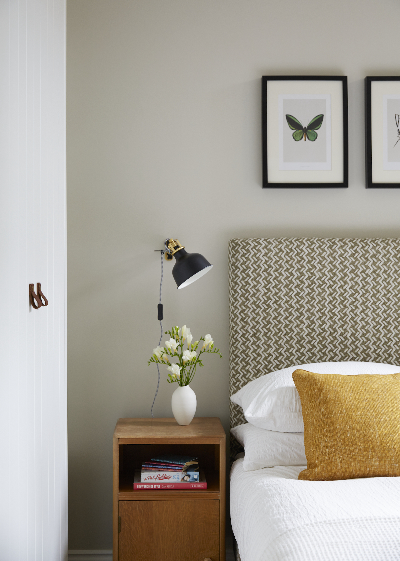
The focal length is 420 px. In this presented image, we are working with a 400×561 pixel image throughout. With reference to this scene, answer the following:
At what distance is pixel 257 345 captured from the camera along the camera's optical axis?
74.7 inches

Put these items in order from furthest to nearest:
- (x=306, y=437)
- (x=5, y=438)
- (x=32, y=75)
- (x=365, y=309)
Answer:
(x=365, y=309) > (x=306, y=437) > (x=32, y=75) > (x=5, y=438)

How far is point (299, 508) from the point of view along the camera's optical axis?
108 cm

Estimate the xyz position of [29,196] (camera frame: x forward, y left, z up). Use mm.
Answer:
(1106, 452, 223)

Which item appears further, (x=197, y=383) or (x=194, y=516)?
(x=197, y=383)

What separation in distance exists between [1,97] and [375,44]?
1.83m

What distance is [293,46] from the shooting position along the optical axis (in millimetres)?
1988

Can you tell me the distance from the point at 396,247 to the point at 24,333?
163 centimetres

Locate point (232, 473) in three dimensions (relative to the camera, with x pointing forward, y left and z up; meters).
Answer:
(1.64, -0.13, -0.76)

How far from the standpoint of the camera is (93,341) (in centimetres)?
196

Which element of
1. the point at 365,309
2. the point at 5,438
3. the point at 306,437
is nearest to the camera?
the point at 5,438

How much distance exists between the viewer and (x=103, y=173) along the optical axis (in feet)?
6.44

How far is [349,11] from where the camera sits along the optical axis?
6.55 feet

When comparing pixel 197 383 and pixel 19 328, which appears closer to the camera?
pixel 19 328

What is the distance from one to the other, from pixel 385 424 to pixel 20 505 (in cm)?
108

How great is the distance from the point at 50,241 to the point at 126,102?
965 millimetres

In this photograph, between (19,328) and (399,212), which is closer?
(19,328)

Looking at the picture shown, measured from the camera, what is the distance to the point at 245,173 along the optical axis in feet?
6.52

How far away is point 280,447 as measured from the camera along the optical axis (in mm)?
1495

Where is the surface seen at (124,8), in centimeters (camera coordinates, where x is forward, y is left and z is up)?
(196, 35, 127)

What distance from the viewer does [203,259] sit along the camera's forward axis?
166 centimetres

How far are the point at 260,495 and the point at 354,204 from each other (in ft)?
4.54

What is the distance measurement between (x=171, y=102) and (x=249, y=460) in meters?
1.58
